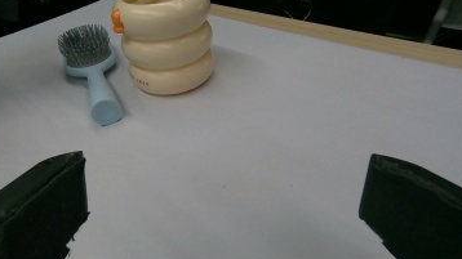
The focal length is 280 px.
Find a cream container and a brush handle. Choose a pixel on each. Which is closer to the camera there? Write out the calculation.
Cream container: at (159, 14), depth ≈ 25.7 cm
Brush handle: at (106, 110), depth ≈ 28.6 cm
Compare the depths: 25.7 < 28.6
Closer to the camera: cream container
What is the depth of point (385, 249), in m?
0.17
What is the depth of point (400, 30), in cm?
135.8
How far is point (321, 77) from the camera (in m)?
0.31
